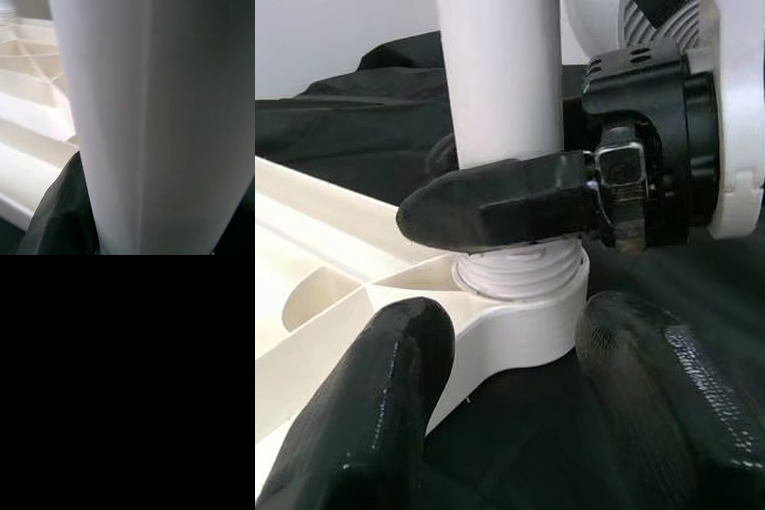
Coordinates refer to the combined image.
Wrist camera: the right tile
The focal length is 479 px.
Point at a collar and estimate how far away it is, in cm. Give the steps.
Location: (522, 273)
Endpoints: (458, 284), (583, 262)
Apparent size = sqrt((583 - 458)**2 + (284 - 262)**2) = 127 px
Actual size ~ 4.9 cm
Depth = focal length * actual size / apparent size = 479 * 4.9 / 127 = 18.5 cm
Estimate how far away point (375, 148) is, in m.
0.400
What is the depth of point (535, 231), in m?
0.139
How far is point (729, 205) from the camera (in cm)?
12.6
